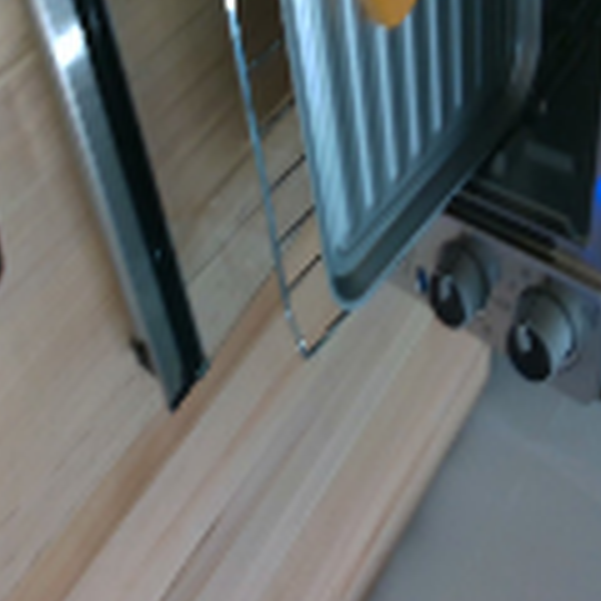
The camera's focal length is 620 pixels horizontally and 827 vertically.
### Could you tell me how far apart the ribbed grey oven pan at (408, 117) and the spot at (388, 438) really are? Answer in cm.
34.4 centimetres.

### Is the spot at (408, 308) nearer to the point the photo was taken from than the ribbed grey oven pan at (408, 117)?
No.

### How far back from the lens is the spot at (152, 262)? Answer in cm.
35.2 centimetres.

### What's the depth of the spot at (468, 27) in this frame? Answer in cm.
39.9 centimetres.

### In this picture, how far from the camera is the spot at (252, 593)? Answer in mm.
532 millimetres.

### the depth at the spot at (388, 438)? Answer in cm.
66.2 centimetres.

